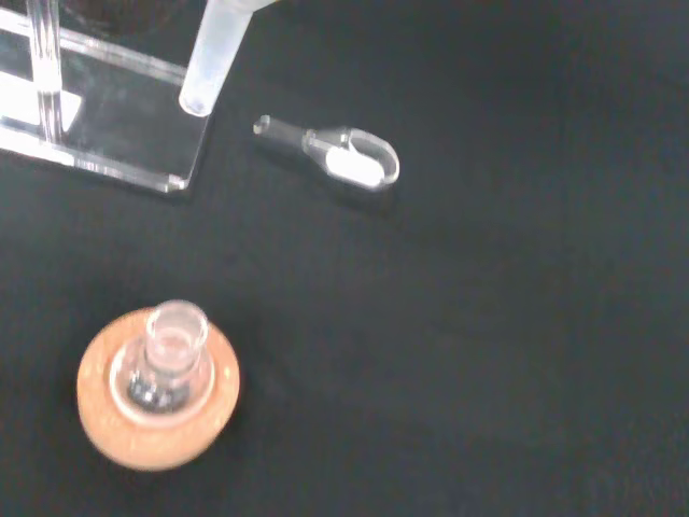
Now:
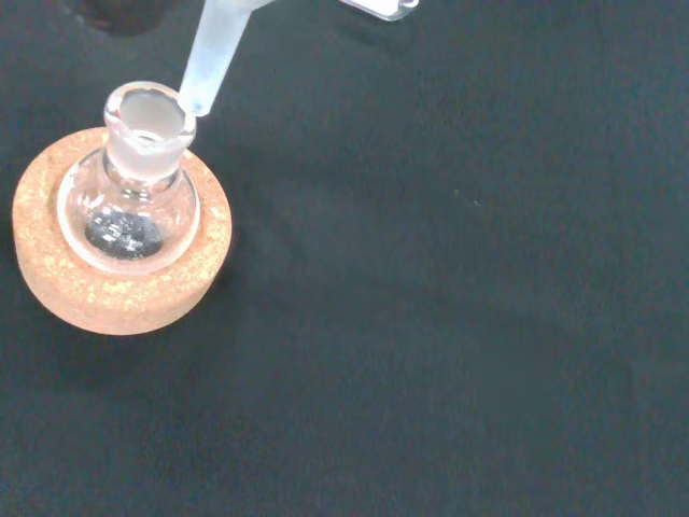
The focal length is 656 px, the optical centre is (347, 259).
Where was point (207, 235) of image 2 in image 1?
[220, 390]
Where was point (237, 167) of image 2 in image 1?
[247, 324]
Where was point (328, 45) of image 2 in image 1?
[323, 213]
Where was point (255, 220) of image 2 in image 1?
[260, 367]
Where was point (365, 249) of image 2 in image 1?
[349, 386]
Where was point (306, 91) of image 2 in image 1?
[304, 254]
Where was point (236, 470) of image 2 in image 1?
out of view
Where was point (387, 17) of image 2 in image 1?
[373, 188]
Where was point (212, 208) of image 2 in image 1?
[225, 368]
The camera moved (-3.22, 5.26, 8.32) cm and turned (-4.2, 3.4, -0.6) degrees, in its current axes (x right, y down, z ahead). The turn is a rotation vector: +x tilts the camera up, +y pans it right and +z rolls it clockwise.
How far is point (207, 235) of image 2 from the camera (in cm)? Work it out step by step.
Same point in image 1: (220, 390)
Lens distortion: small
Without the rotation = (220, 390) rotated by (4.2, -3.4, 0.6) degrees = (180, 340)
Parallax in y = 340 - 235 = 105 px
Pixels from centre = 340 - 259 = 81 px
Depth = (focal length · move down - pixels from centre · move ahead) / parallax = (656 · 5.26 - 81 · 8.32) / 105 = (3450.56 - 673.92) / 105 = 2776.64 / 105 = 26.4 cm
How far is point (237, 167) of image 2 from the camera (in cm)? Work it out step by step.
Same point in image 1: (247, 324)
Lens distortion: small
Without the rotation = (247, 324) rotated by (4.2, -3.4, 0.6) degrees = (207, 275)
Parallax in y = 275 - 167 = 108 px
Pixels from centre = 275 - 259 = 16 px
Depth = (focal length · move down - pixels from centre · move ahead) / parallax = (656 · 5.26 - 16 · 8.32) / 108 = (3450.56 - 133.12) / 108 = 3317.44 / 108 = 30.7 cm
